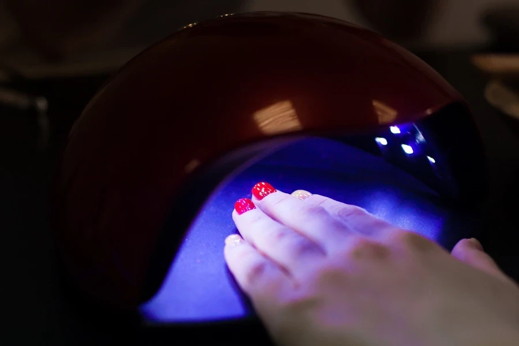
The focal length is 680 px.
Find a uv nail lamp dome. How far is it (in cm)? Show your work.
Location: (239, 122)
Opposite edges: (57, 211), (455, 93)
Apparent size = √((455 − 57)² + (211 − 93)²) = 415 px
Physical size ≈ 20.0 cm
Depth = focal length × physical size / apparent size = 680 × 20.0 / 415 = 32.8 cm
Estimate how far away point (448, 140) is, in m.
0.376
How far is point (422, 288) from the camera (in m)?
0.299
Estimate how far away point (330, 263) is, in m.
0.316
